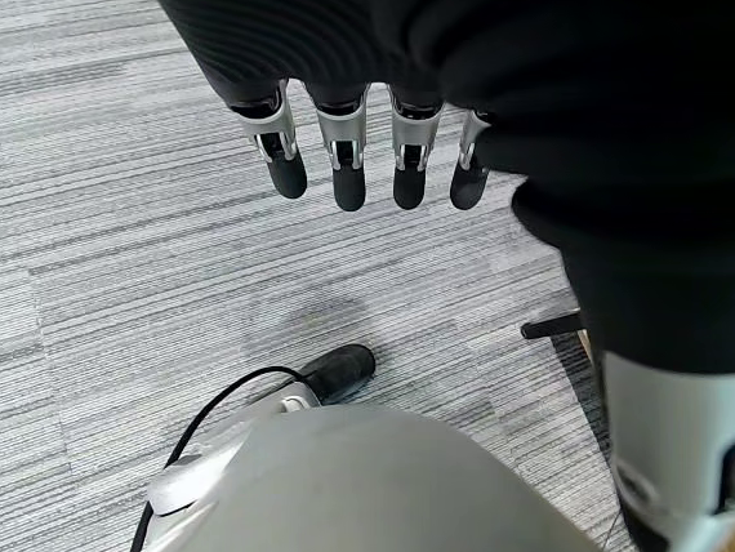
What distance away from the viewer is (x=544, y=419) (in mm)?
629

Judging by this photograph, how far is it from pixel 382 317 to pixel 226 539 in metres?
0.520

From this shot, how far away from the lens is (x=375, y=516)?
10.2cm

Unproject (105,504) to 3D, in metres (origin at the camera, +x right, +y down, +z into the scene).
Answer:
(-0.325, 0.285, 0.496)

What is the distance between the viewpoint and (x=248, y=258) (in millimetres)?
615

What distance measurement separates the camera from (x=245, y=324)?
585 mm

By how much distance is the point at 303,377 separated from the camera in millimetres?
546

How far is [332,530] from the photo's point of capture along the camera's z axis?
0.102 m

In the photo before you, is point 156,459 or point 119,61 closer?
point 156,459

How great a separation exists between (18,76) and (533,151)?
84.9cm

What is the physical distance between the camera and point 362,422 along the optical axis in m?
0.153

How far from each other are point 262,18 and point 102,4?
2.821ft

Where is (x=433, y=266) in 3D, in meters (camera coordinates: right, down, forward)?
(0.111, -0.016, 0.674)

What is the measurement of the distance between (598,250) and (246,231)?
0.612m

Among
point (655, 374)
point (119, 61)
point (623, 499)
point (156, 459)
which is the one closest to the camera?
point (655, 374)

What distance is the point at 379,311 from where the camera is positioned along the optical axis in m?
0.631

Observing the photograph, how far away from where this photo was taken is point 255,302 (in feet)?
1.962

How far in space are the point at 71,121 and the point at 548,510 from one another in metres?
0.779

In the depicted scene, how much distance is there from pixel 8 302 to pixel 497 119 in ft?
2.256

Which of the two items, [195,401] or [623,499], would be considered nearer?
[623,499]

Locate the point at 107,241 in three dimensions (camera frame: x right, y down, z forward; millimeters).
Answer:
(-370, -48, 584)

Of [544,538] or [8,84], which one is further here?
[8,84]

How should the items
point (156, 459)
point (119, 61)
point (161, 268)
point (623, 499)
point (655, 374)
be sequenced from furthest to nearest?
point (119, 61) → point (161, 268) → point (156, 459) → point (623, 499) → point (655, 374)
